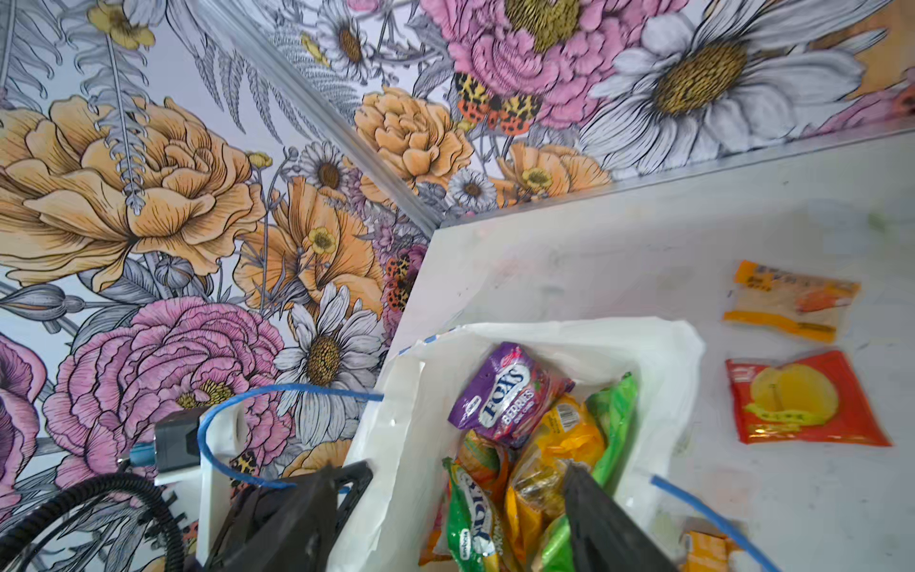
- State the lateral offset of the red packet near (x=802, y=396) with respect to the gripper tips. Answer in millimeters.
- right by 359 mm
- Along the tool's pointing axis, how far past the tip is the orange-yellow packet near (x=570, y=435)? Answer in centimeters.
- approximately 19.7 cm
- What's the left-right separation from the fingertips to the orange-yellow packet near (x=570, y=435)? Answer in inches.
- right by 5.5 in
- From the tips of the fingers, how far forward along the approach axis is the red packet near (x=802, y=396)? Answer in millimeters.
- approximately 183 mm
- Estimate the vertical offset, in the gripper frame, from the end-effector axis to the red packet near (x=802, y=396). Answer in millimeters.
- down by 134 mm
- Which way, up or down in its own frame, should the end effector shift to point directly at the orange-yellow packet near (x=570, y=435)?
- down
